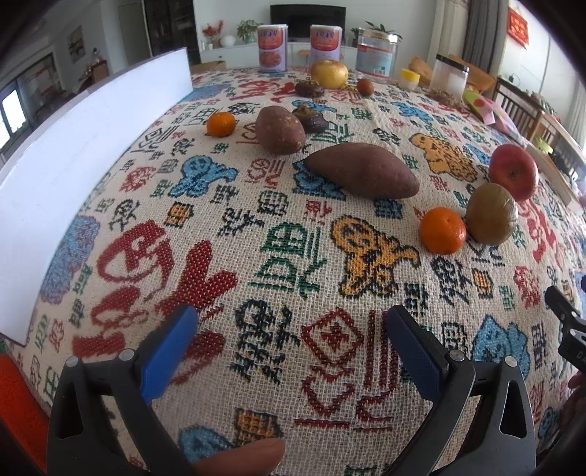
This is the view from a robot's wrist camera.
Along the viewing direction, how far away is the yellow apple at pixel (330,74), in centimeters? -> 28.7 cm
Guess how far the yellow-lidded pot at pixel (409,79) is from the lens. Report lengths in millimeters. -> 347 mm
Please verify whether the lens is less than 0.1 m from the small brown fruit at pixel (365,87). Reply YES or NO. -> NO
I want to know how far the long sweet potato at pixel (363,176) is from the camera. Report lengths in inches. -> 5.6 in
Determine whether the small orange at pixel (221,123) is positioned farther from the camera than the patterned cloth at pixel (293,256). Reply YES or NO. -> YES
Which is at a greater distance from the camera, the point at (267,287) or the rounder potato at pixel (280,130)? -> the rounder potato at pixel (280,130)
